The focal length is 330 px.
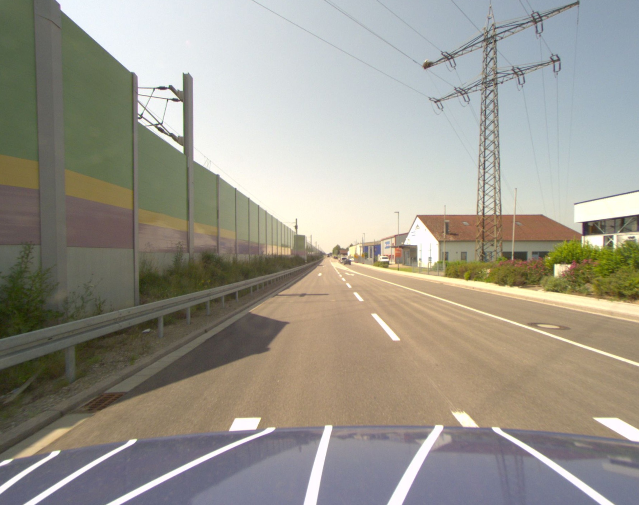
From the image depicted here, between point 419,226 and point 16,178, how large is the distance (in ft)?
174

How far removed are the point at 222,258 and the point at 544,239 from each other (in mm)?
44691

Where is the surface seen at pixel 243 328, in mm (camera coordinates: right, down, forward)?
(-1909, 1940, 8313)

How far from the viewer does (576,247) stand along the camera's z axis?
1537 cm

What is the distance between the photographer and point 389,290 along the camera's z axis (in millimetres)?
15997

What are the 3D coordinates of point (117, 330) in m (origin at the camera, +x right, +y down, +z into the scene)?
(-3.25, 1.26, 5.34)

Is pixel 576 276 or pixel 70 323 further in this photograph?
pixel 576 276

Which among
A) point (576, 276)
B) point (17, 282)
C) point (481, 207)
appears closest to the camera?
point (17, 282)

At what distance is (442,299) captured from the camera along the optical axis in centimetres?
1300

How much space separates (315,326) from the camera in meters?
8.28

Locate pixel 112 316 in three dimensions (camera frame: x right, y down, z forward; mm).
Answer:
(-4604, 1418, 7375)

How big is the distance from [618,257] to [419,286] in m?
8.92

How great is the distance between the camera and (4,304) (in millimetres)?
5653

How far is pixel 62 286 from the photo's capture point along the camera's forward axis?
254 inches

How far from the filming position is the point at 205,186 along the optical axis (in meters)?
17.4

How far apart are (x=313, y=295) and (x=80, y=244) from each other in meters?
9.82

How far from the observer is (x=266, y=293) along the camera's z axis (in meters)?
16.4

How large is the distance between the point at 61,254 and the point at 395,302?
31.6 feet

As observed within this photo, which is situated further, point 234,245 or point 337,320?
point 234,245

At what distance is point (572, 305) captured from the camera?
36.3 ft

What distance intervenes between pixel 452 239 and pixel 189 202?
124ft

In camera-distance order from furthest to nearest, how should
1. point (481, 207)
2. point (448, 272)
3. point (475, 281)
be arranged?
point (481, 207) → point (448, 272) → point (475, 281)

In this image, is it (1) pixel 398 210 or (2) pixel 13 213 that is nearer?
(2) pixel 13 213
